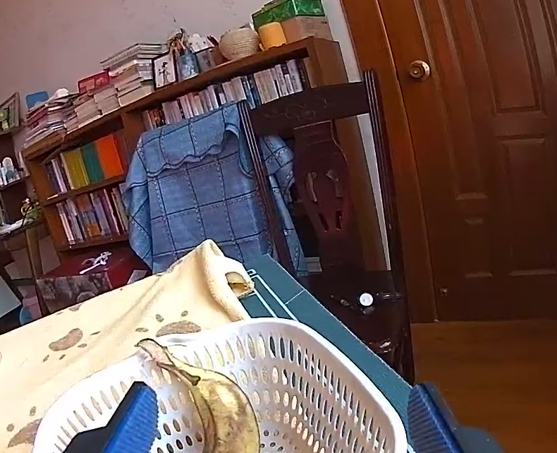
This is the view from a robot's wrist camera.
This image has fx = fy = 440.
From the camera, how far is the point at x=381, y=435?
~0.5 feet

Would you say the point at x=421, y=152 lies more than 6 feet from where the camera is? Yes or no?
no

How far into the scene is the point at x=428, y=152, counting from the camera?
~4.7 feet

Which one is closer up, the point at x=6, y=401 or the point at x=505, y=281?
the point at x=6, y=401

